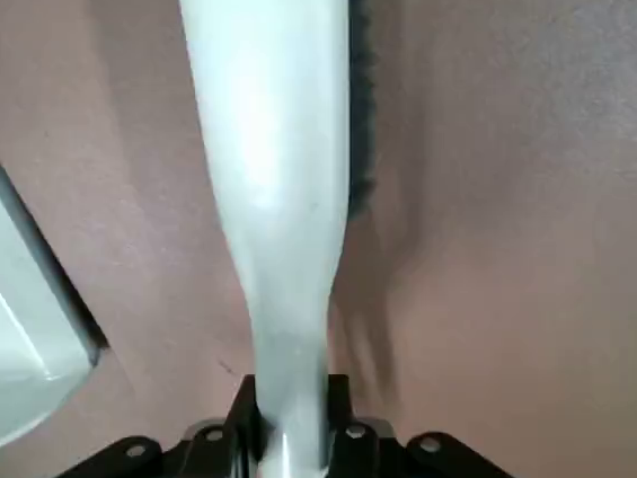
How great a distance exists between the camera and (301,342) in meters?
0.120

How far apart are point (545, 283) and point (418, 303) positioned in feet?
0.190

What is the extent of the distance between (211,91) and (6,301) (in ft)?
0.460

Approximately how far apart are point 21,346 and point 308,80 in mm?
172

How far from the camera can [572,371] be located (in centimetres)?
21.7

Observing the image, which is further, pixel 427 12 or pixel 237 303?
pixel 237 303

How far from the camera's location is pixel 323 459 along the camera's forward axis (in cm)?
13.1

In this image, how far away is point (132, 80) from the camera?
0.147 meters

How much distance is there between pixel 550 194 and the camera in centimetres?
17.6

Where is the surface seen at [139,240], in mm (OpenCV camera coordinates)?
(-70, 1, 171)

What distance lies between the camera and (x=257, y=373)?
0.416 ft

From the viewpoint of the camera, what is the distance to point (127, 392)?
0.658ft

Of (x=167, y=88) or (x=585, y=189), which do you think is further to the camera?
(x=585, y=189)

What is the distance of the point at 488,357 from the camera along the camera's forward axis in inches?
8.22

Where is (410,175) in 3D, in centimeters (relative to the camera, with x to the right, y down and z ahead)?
(3.6, -2.5, 16.9)

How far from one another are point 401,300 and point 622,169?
104mm

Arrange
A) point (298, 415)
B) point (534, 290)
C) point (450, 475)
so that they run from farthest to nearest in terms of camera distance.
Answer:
point (534, 290) → point (298, 415) → point (450, 475)

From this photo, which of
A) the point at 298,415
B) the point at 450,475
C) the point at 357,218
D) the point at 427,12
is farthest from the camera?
the point at 357,218

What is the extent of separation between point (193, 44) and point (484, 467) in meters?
0.115

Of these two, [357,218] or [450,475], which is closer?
[450,475]

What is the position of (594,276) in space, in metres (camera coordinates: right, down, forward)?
(0.125, 0.017, 0.195)

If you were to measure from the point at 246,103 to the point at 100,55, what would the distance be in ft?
0.252

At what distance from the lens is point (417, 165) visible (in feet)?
0.548
